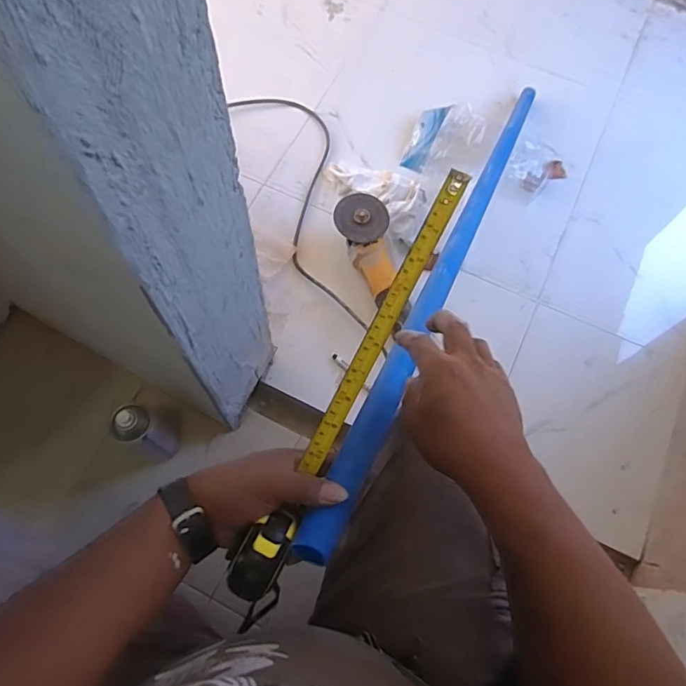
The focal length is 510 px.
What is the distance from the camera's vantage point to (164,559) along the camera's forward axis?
0.38 meters

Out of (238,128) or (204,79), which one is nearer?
(204,79)

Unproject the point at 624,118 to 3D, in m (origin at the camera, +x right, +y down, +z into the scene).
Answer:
(0.651, -0.516, 1.211)

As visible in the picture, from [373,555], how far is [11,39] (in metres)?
0.46

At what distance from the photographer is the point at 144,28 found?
31.6 cm

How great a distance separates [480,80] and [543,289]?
1.781 ft

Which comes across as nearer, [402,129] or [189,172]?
[189,172]

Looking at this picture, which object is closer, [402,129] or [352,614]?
[352,614]

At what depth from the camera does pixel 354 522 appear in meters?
0.52

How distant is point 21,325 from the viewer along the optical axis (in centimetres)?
97.4

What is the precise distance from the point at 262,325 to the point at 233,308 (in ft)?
0.50

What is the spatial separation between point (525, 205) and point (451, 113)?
252 mm

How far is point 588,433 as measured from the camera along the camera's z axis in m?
0.92

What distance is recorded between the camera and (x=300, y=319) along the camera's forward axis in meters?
0.96

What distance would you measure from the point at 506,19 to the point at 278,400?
1.11 m

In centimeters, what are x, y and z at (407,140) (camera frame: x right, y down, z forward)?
(13.8, -43.0, 111.6)

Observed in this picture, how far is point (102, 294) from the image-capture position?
1130 mm

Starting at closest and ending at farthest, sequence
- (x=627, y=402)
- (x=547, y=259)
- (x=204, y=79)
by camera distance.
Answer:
(x=204, y=79) < (x=627, y=402) < (x=547, y=259)

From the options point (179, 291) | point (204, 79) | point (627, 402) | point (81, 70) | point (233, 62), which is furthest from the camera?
point (233, 62)

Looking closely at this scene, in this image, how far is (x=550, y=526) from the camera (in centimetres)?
35.2

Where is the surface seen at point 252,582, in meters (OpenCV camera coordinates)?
(-0.067, 0.178, 0.370)

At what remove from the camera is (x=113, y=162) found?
0.34 metres

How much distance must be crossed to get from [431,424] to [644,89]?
4.154 ft
